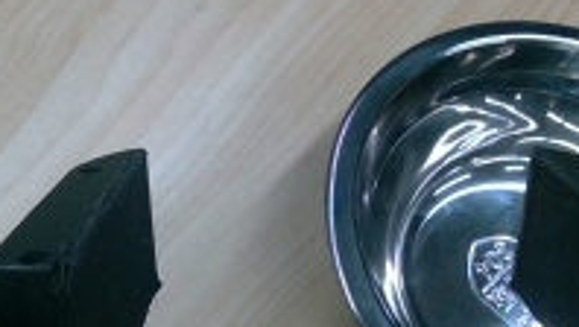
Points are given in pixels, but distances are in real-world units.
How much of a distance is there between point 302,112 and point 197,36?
5.1 centimetres

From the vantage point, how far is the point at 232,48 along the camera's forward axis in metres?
0.244

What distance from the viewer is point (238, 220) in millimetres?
206

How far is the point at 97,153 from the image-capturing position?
21.5 centimetres

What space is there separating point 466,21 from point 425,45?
8.0cm

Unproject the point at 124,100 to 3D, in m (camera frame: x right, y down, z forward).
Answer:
(-0.058, -0.022, 0.227)

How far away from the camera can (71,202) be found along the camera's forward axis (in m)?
0.091

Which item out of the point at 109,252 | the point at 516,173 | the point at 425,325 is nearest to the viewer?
the point at 109,252

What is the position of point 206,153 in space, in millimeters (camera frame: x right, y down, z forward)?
(-28, -3, 219)

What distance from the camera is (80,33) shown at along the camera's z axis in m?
0.241

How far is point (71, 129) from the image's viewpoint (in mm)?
219

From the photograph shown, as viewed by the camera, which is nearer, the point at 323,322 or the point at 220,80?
the point at 323,322

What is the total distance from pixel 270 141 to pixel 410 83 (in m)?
0.057

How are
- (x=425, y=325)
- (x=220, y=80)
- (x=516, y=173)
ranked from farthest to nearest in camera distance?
(x=220, y=80), (x=516, y=173), (x=425, y=325)

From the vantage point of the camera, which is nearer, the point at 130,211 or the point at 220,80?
the point at 130,211

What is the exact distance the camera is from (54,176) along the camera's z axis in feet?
0.686

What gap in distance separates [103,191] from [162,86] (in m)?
0.144

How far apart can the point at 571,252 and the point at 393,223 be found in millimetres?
98

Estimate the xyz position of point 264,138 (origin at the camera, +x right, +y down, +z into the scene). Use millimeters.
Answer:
(-9, -8, 224)

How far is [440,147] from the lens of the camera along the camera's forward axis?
0.202 m

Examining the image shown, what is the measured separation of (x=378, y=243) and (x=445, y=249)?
3.2cm

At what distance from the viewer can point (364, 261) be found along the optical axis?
15.4 centimetres

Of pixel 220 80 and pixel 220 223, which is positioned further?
pixel 220 80
